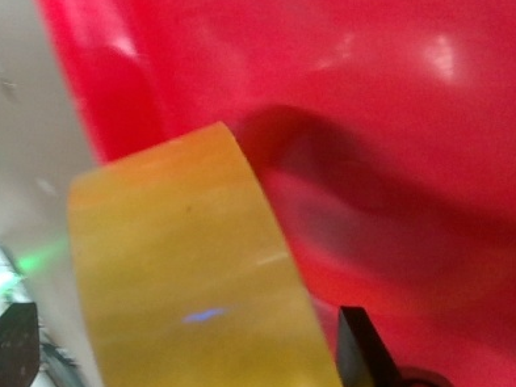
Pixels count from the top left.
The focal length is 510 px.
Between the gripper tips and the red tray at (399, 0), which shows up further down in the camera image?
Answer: The gripper tips
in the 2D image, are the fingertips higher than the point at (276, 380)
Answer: Yes
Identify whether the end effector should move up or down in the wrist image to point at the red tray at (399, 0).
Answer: Up
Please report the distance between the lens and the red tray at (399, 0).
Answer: 119 mm
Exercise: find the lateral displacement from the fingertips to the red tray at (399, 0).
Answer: Right 51 mm
